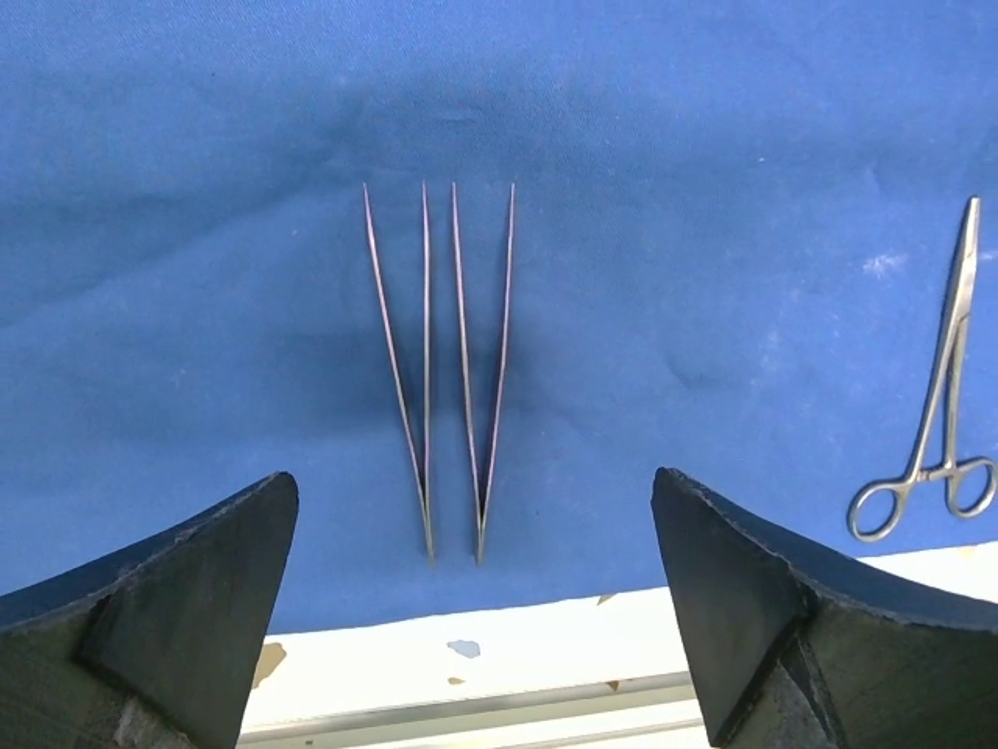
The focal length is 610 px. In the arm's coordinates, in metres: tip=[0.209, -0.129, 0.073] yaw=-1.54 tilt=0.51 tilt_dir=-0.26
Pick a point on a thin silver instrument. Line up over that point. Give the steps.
Thin silver instrument: at (947, 367)
Spot straight below the gripper: (454, 394)
Gap right in the image ≈ 0.193 m
Gap up in the image ≈ -0.001 m
Image right, in the arm's axes = (cos(yaw), sin(yaw)) = (cos(-1.54), sin(-1.54)) = (0.031, -1.000)
Image up, in the arm's axes = (-sin(yaw), cos(yaw)) = (1.000, 0.031)
Move = gap right × image right + gap up × image up = 0.193 × (0.031, -1.000) + (-0.001) × (1.000, 0.031) = (0.005, -0.193) m
New position = tip + move = (0.209, -0.129) + (0.005, -0.193) = (0.214, -0.322) m
Length of the move = √(0.005² + (-0.193)²) = 0.193 m
Lined up already (within 0.02 m)? 0.193 ≥ 0.02, so no
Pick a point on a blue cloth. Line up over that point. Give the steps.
Blue cloth: at (746, 175)
Spot straight below the gripper: (454, 394)
Gap right in the image ≈ 0.093 m
Gap up in the image ≈ 0.069 m
Image right, in the arm's axes = (cos(yaw), sin(yaw)) = (cos(-1.54), sin(-1.54)) = (0.031, -1.000)
Image up, in the arm's axes = (-sin(yaw), cos(yaw)) = (1.000, 0.031)
Move = gap right × image right + gap up × image up = 0.093 × (0.031, -1.000) + 0.069 × (1.000, 0.031) = (0.072, -0.091) m
New position = tip + move = (0.209, -0.129) + (0.072, -0.091) = (0.281, -0.220) m
Length of the move = √(0.072² + (-0.091)²) = 0.116 m
Lined up already (within 0.02 m)? 0.116 ≥ 0.02, so no
